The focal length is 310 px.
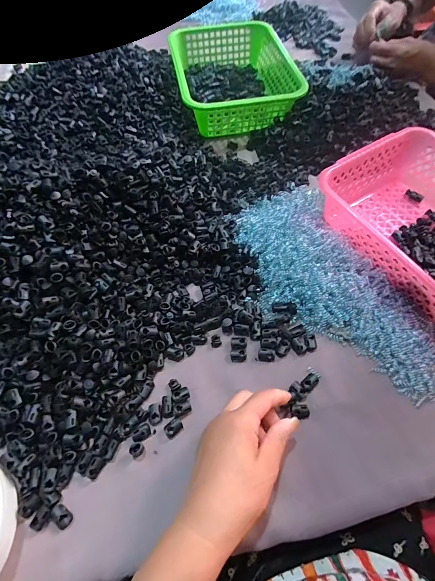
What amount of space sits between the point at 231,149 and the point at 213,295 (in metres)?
0.315

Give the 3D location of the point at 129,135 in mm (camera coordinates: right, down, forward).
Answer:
(-150, -263, 524)

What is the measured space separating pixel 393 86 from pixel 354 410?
67.3 centimetres

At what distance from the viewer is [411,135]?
46.4cm

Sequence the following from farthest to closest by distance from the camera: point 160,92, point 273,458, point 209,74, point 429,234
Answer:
point 209,74 > point 160,92 > point 429,234 > point 273,458

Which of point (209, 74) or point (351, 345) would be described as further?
point (209, 74)

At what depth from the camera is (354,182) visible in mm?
475

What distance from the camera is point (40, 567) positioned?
27.7cm

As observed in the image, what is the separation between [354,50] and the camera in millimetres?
761

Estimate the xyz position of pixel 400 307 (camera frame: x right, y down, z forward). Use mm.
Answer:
(242, 22, 406)

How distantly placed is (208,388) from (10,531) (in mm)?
229

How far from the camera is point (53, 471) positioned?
30.5 centimetres

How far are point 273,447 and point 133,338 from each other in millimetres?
186

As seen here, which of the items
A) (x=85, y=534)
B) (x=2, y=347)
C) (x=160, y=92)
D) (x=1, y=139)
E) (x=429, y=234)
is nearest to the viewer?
(x=85, y=534)

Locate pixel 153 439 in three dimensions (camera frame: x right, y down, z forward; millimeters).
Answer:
(-69, 161, 333)

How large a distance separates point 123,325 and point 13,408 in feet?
0.449

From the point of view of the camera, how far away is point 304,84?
1.801 feet

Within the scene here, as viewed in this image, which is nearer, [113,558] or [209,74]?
[113,558]

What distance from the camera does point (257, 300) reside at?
1.351ft

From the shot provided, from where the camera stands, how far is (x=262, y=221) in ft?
1.463

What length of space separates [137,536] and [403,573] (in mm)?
261

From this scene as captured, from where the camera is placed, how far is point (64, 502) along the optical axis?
304mm

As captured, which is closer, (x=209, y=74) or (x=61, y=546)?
(x=61, y=546)
